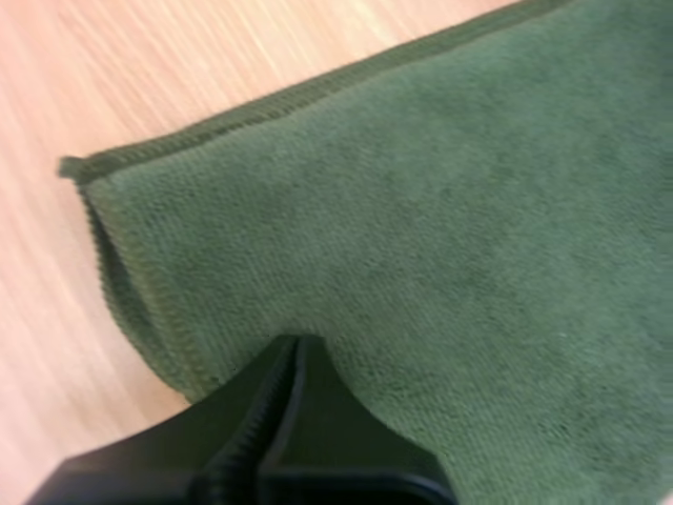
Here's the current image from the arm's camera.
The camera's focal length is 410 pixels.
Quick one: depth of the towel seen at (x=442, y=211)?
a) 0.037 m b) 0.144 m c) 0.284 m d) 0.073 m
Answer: b
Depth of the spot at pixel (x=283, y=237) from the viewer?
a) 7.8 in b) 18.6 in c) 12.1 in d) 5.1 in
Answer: d
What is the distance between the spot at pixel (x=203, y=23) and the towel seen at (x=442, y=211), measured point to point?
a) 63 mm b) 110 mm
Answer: b
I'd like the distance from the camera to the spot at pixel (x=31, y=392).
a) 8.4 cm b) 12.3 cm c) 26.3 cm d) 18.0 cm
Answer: b
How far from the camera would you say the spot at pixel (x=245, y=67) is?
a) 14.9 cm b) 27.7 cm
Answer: a
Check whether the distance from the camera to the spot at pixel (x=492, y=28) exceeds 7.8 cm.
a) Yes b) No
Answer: a
